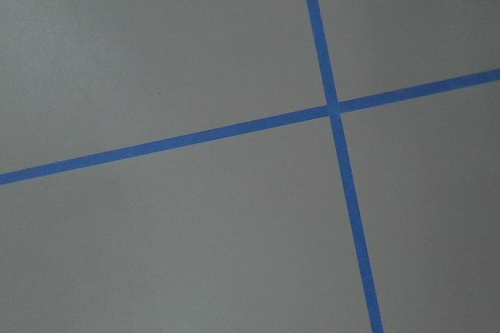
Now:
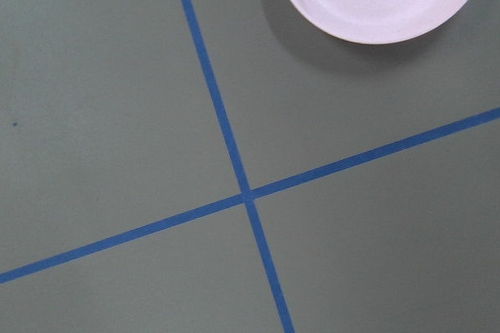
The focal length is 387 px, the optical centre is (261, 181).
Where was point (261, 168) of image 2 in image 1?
[353, 78]
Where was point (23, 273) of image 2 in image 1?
[64, 168]
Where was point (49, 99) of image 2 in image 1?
out of view
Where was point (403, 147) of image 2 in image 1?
out of view
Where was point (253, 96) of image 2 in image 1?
out of view
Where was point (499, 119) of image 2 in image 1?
out of view
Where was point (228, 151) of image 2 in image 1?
[318, 54]
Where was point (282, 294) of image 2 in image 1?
[359, 224]
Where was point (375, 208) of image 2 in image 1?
[479, 139]
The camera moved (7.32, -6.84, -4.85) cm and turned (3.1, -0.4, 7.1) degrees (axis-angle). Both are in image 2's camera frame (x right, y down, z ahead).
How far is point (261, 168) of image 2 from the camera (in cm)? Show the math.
Same point in image 1: (353, 78)
Lens distortion: small
With the camera's turn undone = (353, 78) rotated by (-3.1, 0.4, -7.1) degrees = (343, 89)
Disparity in x = 343 − 261 = 82 px
Pixels from centre = 343 − 261 = 82 px
Depth = (focal length × move right − pixels from centre × move ahead) / disparity = (387 × 7.32 − 82 × (-4.85)) / 82 = (2832.84 − (-397.7)) / 82 = 3230.54 / 82 = 39.4 cm
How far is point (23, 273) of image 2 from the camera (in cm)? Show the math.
Same point in image 1: (64, 168)
Lens distortion: small
With the camera's turn undone = (64, 168) rotated by (-3.1, 0.4, -7.1) degrees = (68, 213)
Disparity in y = 213 − 273 = -60 px
Pixels from centre = 213 − 181 = 32 px
Depth = (focal length × move down − pixels from centre × move ahead) / disparity = (387 × (-6.84) − 32 × (-4.85)) / (-60) = (-2647.08 − (-155.2)) / (-60) = -2491.88 / (-60) = 41.5 cm
